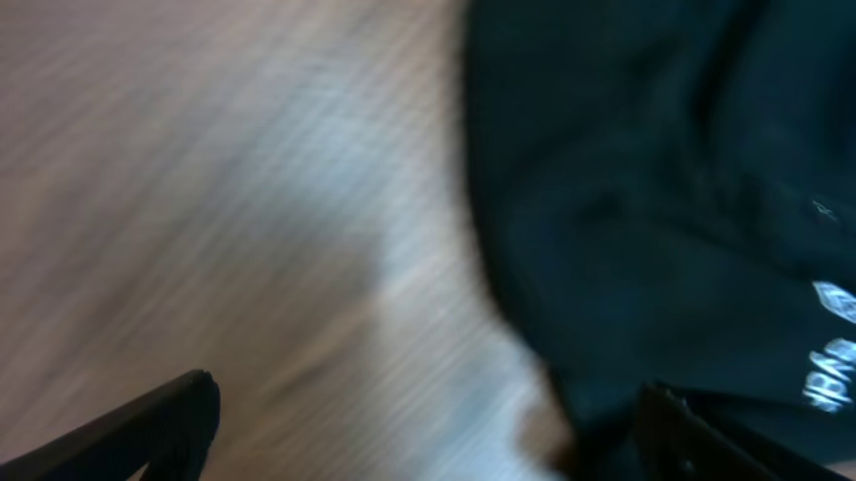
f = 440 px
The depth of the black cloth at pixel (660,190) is 218 mm.
